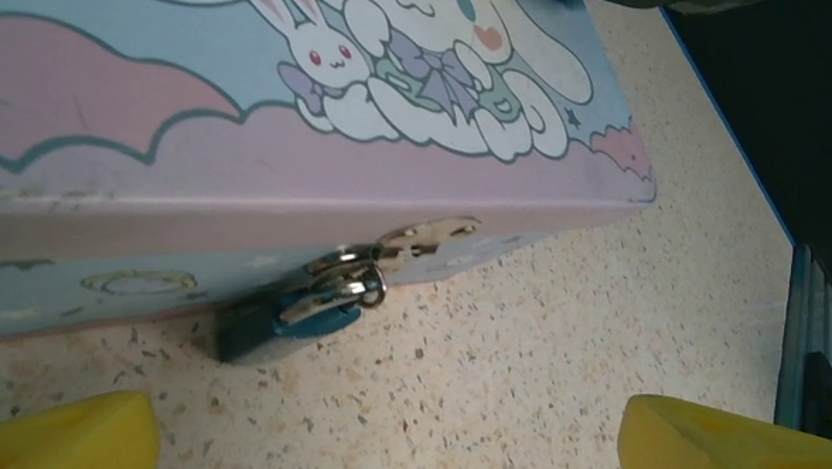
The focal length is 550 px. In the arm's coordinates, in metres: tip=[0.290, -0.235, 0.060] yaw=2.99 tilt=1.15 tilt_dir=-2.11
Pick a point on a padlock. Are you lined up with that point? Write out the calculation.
Padlock: pixel (297, 315)
Going straight down, the gripper lands at: (248, 453)
Gap right in the image ≈ -0.008 m, ignoring height (the point only appears right of the landing spot because of the viewpoint)
Gap up in the image ≈ 0.022 m
Image right, in the arm's axes = (cos(yaw), sin(yaw)) = (cos(2.99), sin(2.99)) = (-0.989, 0.151)
Image up, in the arm's axes = (-sin(yaw), cos(yaw)) = (-0.151, -0.989)
Move = gap right × image right + gap up × image up = -0.008 × (-0.989, 0.151) + 0.022 × (-0.151, -0.989) = (0.005, -0.023) m
New position = tip + move = (0.290, -0.235) + (0.005, -0.023) = (0.295, -0.258) m
Distance to move = √(0.005² + (-0.023)²) = 0.024 m
Lined up (within 0.02 m)? 0.024 ≥ 0.02, so no
